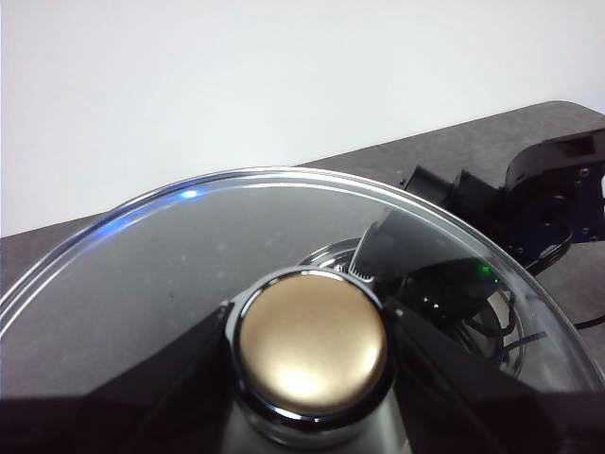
(1) Relative to my fingertips, how far to the side is the lid at column 171, row 256?
A) 6.2 cm right B) 6.2 cm left
Solution: B)
(2) What is the separation between the fingertips and the knob at column 311, row 343?
A) 3.1 cm B) 5.8 cm
Solution: A)
(3) Along the gripper's pointing direction, would the lid at column 171, row 256 lie beyond a 4.1 cm advance?
A) Yes B) No
Solution: A)
